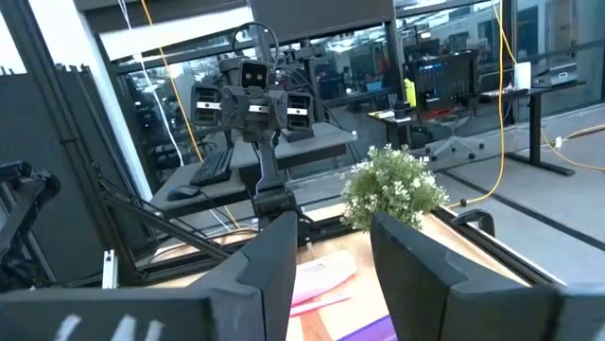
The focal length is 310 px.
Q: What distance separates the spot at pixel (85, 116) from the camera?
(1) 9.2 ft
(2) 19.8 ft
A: 1
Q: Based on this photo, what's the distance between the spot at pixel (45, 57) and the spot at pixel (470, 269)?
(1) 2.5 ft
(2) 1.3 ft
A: 1
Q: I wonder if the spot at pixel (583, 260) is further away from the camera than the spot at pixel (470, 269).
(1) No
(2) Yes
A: 2
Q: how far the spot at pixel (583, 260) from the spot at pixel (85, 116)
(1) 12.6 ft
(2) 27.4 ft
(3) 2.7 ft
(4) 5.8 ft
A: 1
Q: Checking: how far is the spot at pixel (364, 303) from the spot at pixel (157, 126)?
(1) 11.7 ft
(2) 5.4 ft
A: 1
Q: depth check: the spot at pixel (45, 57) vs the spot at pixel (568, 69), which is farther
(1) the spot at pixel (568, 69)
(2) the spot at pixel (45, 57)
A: 1
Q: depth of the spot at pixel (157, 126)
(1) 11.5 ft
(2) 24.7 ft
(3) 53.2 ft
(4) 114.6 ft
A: 1
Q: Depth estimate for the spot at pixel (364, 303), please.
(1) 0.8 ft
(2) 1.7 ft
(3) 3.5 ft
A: 2
